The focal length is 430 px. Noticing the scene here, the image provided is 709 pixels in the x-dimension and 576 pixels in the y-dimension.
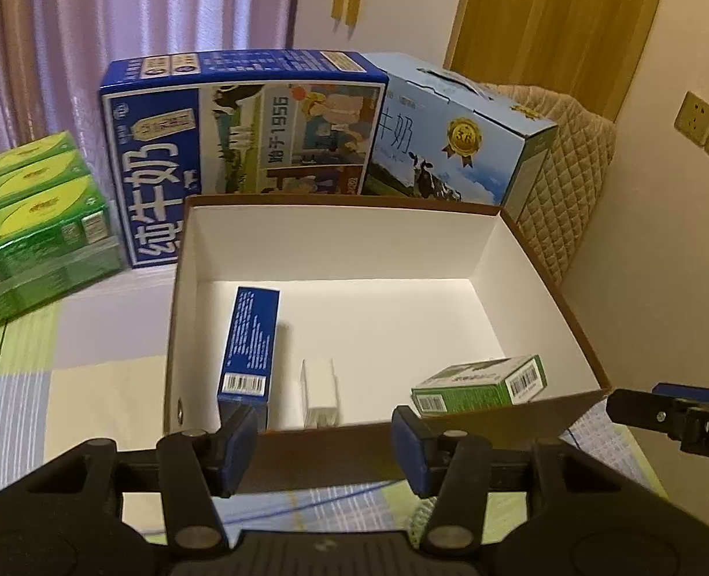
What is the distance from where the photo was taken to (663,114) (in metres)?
0.685

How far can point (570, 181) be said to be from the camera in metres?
0.772

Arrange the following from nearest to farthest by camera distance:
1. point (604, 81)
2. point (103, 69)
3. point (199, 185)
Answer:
1. point (199, 185)
2. point (604, 81)
3. point (103, 69)

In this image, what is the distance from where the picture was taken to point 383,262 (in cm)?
49.3

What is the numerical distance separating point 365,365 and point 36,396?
0.331 metres

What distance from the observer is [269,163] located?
428 millimetres

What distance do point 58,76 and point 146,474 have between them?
1.377 meters

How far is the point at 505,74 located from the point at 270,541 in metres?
0.737

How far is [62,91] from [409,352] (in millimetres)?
1268

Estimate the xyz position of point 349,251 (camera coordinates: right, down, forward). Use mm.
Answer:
(-6, -40, 470)

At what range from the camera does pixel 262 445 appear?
0.241 metres

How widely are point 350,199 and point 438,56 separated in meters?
0.351

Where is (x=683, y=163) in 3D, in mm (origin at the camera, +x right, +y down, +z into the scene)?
(682, -264, 671)

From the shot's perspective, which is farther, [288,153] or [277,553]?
[288,153]

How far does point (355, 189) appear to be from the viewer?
0.493 meters

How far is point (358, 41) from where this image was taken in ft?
2.677

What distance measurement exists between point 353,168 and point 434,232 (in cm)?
11.6

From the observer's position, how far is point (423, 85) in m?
0.482

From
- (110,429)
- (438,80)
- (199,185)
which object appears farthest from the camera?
(438,80)

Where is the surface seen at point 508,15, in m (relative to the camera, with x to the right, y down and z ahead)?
(0.246, -0.425, 0.544)

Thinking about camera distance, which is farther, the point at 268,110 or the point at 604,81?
the point at 604,81

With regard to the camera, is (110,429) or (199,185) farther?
(199,185)

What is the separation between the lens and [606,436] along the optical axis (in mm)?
410
